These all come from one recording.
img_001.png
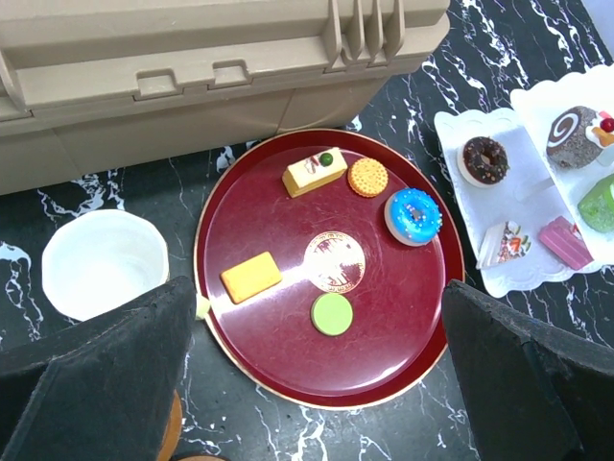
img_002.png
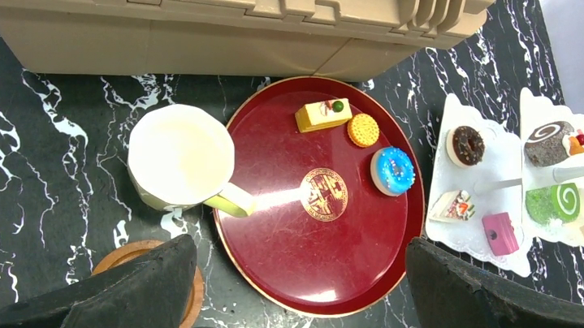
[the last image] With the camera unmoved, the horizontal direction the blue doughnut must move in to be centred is left.
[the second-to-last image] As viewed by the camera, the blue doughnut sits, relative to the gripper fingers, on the right.
